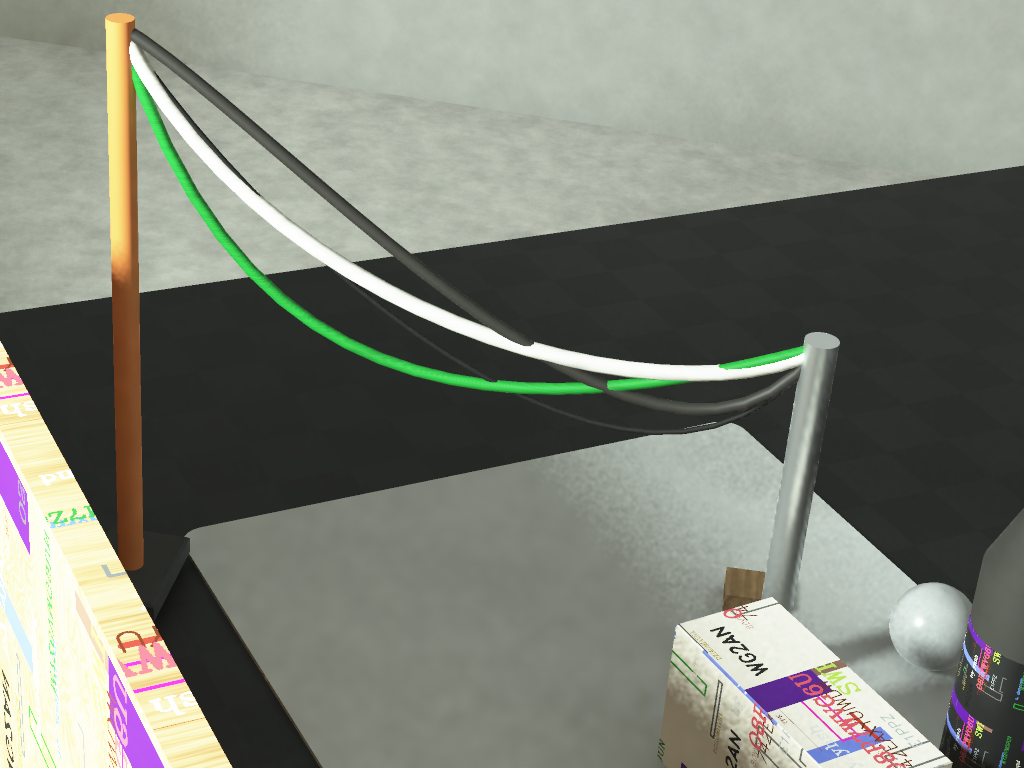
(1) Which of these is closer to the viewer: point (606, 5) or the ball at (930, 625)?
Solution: The ball at (930, 625).
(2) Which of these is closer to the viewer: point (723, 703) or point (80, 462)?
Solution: Point (723, 703).
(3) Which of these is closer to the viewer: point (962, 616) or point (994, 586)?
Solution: Point (994, 586).
